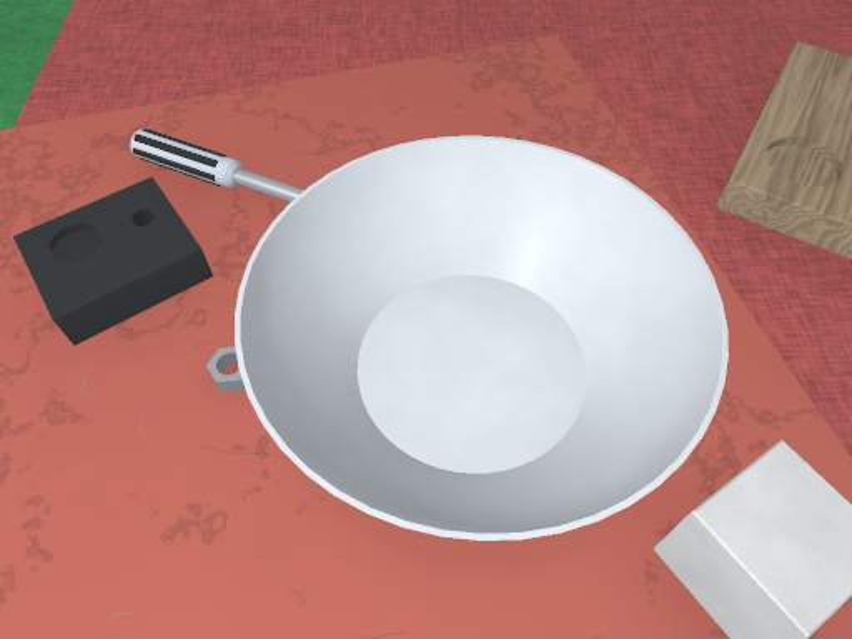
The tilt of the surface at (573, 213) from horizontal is 54°.
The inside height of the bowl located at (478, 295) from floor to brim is 2.2 inches.
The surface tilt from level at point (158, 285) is 90°.
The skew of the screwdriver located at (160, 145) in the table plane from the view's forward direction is 65°.
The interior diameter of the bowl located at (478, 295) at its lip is 7.7 inches.
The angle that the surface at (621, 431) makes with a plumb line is 41°.
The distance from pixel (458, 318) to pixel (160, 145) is 8.4 inches.
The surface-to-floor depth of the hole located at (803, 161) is 0.2 inches.
